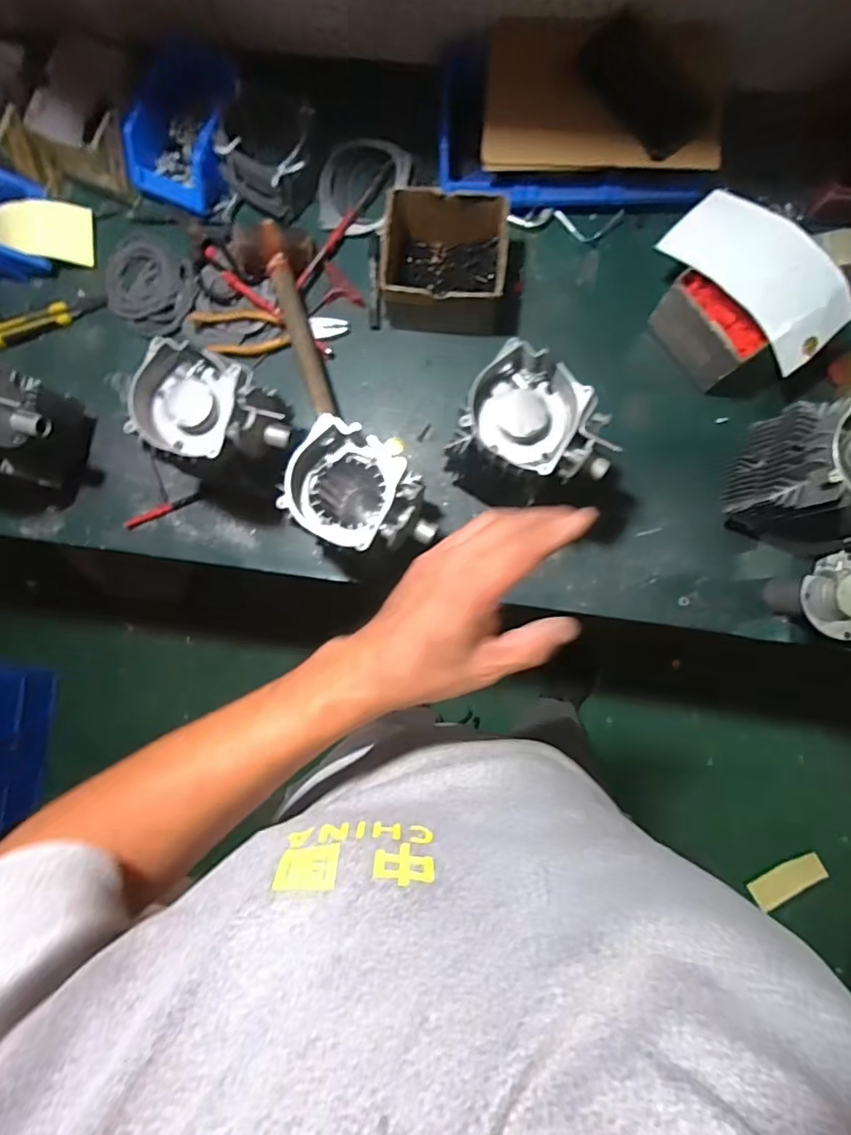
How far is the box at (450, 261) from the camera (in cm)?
70.0
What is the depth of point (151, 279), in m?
0.758
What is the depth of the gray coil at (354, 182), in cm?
74.5
